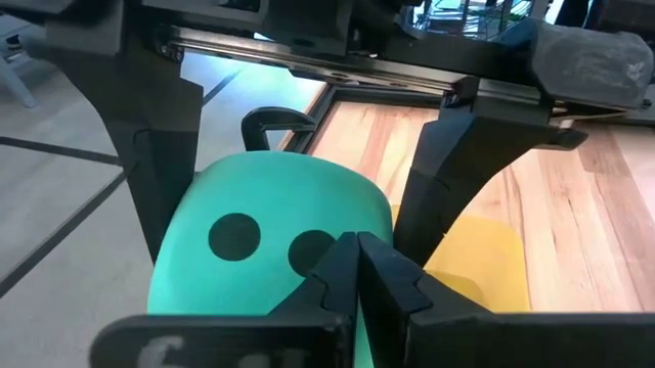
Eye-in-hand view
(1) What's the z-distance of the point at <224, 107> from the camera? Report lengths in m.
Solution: Maybe 2.291 metres.
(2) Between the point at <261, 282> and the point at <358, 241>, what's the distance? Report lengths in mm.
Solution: 34 millimetres or so.
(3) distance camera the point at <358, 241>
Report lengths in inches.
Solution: 3.8 inches, roughly.
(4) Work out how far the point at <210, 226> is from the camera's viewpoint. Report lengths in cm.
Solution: I'd say 11.2 centimetres.
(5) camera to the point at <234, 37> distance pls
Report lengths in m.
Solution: Close to 0.107 metres.
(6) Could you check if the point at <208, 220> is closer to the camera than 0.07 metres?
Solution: No.
